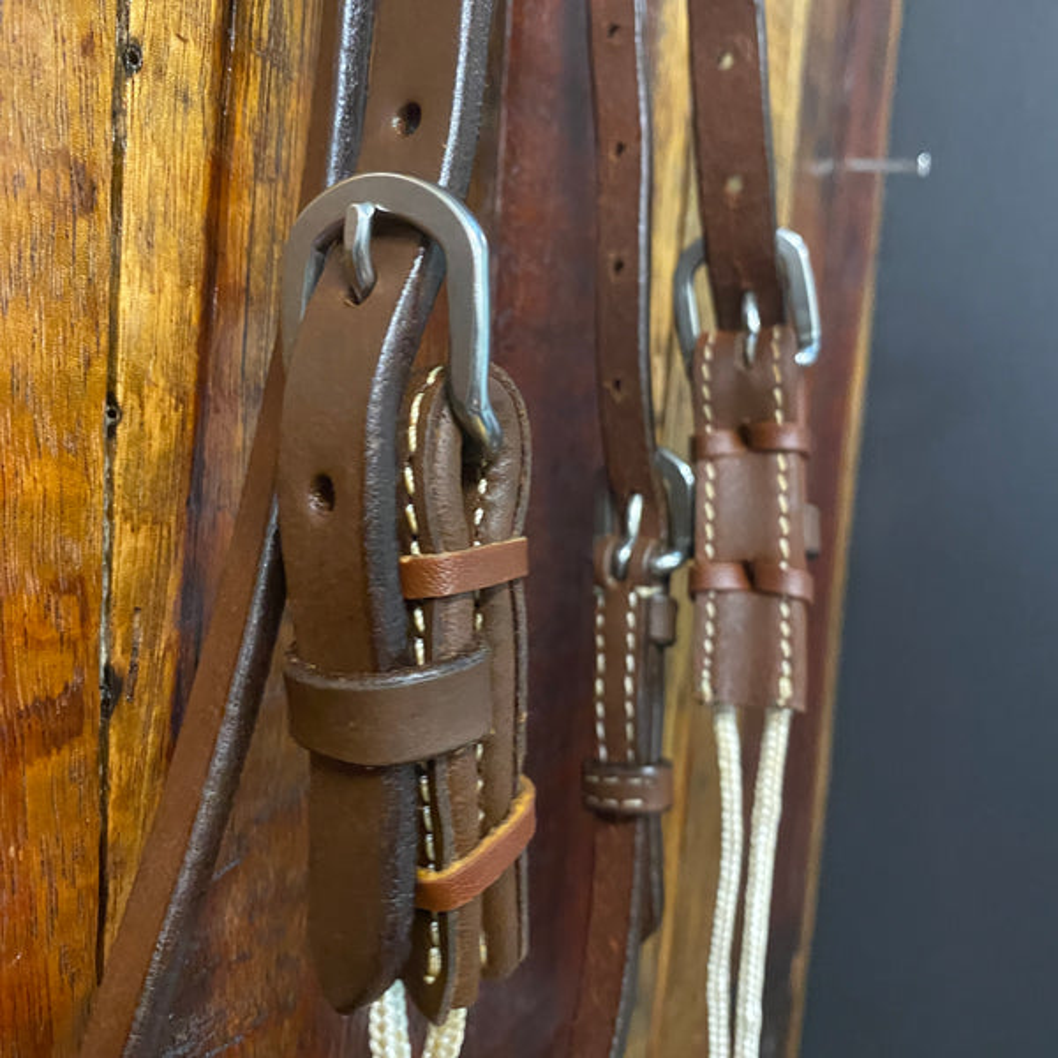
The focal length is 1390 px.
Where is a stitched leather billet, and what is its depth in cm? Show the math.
Location: (443, 633)
Edge pixels: (438, 369), (469, 1004)
Apparent size = √((469 − 438)² + (1004 − 369)²) = 636 px
Physical size ≈ 7.9 cm
Distance = focal length × physical size / apparent size = 1390 × 7.9 / 636 = 17.3 cm
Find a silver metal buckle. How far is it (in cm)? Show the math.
Location: (461, 265)
Edge pixels: (327, 191), (499, 441)
Apparent size = √((499 − 327)² + (441 − 191)²) = 303 px
Physical size ≈ 3.6 cm
Distance = focal length × physical size / apparent size = 1390 × 3.6 / 303 = 16.5 cm
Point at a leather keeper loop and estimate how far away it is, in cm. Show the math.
Location: (390, 709)
Edge pixels: (290, 716), (491, 704)
Apparent size = √((491 − 290)² + (716 − 704)²) = 201 px
Physical size ≈ 2.4 cm
Distance = focal length × physical size / apparent size = 1390 × 2.4 / 201 = 16.6 cm
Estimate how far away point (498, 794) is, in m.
0.178
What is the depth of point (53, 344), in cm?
17.7
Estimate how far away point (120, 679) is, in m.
0.189
